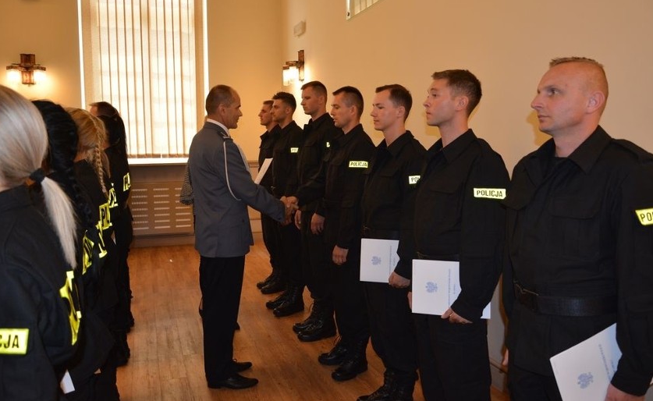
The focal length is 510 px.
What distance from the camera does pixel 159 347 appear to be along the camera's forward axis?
3.80 meters

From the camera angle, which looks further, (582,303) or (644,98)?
(644,98)

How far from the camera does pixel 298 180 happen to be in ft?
14.5

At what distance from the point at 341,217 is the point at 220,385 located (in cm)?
129

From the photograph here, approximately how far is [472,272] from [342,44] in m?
3.65

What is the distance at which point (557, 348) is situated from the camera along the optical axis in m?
1.64

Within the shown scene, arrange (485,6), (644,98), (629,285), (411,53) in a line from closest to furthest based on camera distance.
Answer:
1. (629,285)
2. (644,98)
3. (485,6)
4. (411,53)

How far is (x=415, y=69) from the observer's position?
3787 millimetres

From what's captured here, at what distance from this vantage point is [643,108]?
2068mm

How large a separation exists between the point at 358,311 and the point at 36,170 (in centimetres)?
248

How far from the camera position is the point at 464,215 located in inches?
87.1

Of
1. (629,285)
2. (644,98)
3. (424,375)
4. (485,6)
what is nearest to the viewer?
(629,285)

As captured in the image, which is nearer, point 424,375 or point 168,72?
point 424,375

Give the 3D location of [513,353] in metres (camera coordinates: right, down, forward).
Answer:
(0.66, 0.54, 1.79)

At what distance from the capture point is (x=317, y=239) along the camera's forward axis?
12.5 ft

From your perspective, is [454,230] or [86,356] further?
[454,230]

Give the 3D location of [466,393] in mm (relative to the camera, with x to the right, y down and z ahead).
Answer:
(609, 837, 2216)

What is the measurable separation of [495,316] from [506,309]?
1231 mm

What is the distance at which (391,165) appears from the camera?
2876mm

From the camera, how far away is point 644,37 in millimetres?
2035

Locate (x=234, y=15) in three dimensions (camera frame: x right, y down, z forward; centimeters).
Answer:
(-131, -263, 725)

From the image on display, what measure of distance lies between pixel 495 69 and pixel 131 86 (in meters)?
5.43

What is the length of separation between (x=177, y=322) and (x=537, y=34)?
11.4 feet
